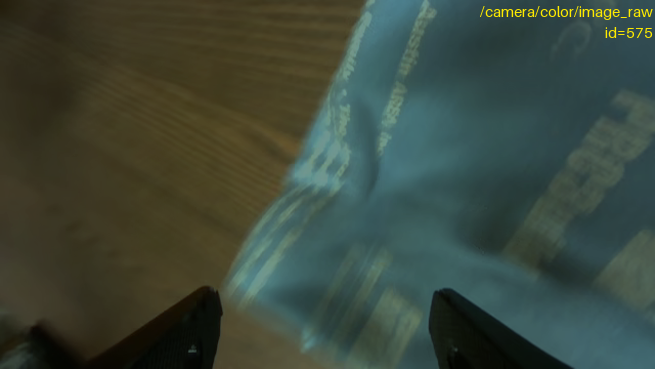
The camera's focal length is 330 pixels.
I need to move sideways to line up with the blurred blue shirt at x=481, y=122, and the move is 0.065 m right.
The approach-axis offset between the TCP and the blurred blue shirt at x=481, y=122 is 0.064 m.
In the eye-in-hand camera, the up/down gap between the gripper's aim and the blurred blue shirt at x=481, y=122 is 0.037 m up.
